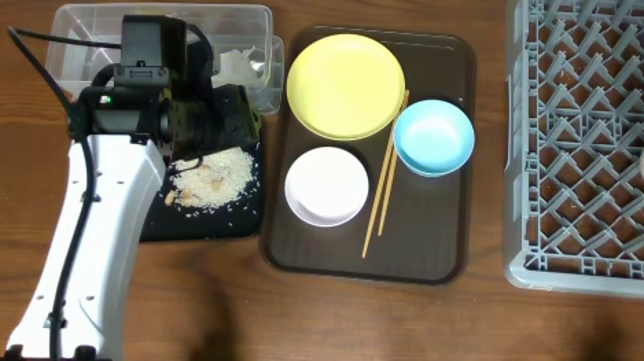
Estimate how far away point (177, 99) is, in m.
0.62
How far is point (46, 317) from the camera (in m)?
0.42
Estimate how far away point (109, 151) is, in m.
0.49
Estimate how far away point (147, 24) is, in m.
0.57
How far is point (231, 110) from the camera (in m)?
0.69
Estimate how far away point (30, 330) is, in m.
0.41
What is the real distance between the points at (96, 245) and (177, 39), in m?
0.23
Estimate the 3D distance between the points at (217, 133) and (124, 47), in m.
0.15
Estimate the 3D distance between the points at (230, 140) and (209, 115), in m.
0.04
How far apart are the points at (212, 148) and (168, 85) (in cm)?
13.2
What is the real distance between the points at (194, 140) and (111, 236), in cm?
20.4
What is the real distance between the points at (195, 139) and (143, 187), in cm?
15.0
